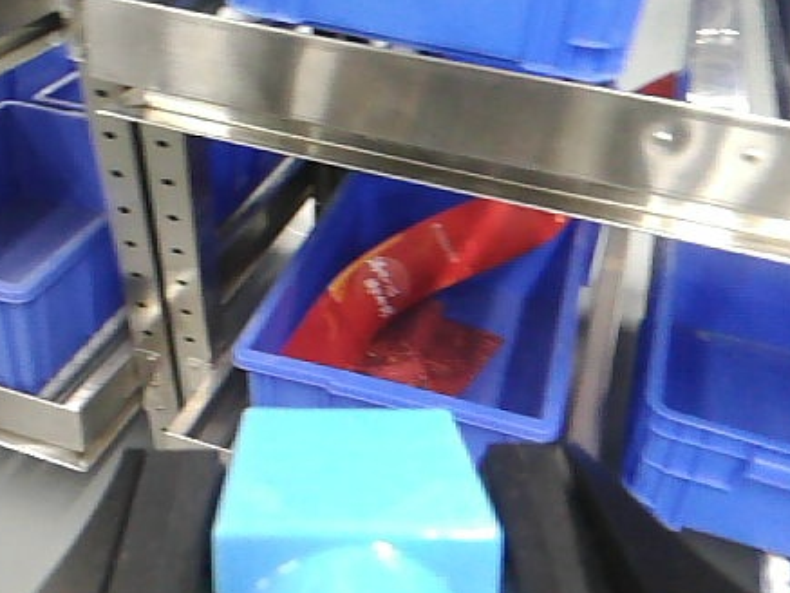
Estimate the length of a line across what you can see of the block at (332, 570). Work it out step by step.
Physical span ≈ 3.0 cm
Edges: (212, 570), (503, 570)
Span in pixels = 503 − 212 = 291 px
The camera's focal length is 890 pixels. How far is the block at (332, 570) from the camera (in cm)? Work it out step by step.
Depth = focal length × physical span ÷ span in pixels = 890 × 3.0 ÷ 291 = 9.2 cm
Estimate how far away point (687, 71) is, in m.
0.719
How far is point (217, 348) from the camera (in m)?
1.116
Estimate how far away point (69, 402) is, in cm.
109.1
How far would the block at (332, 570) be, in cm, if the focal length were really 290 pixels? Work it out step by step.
Depth = focal length × physical span ÷ span in pixels = 290 × 3.0 ÷ 291 = 3.0 cm
